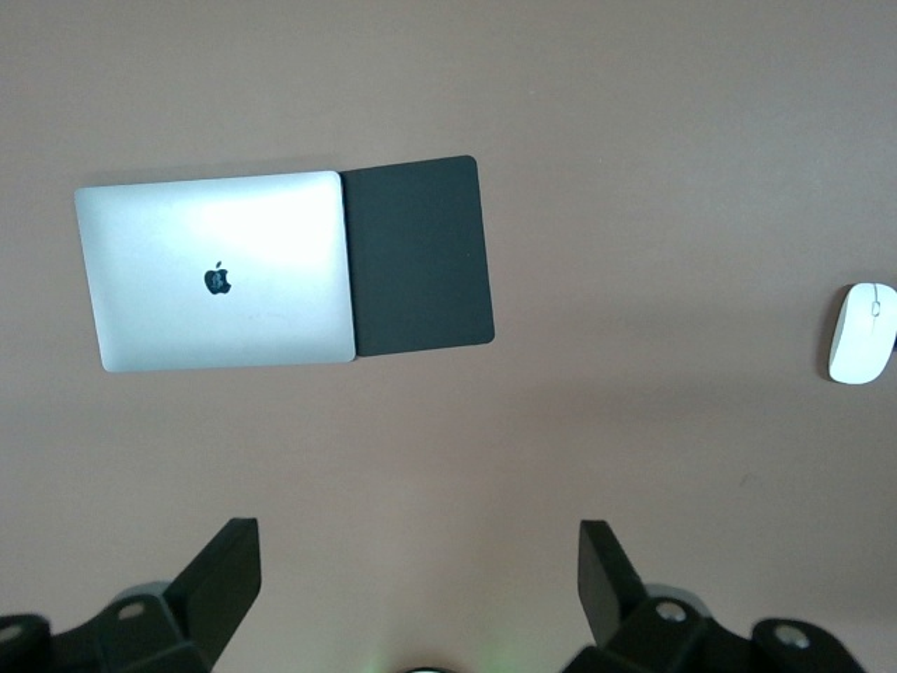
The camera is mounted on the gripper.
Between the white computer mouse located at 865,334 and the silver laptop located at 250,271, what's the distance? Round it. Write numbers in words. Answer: sixty-eight centimetres
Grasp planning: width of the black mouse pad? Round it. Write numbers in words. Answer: fifteen centimetres
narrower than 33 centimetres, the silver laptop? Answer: yes
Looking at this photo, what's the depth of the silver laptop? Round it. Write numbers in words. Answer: sixty-one centimetres
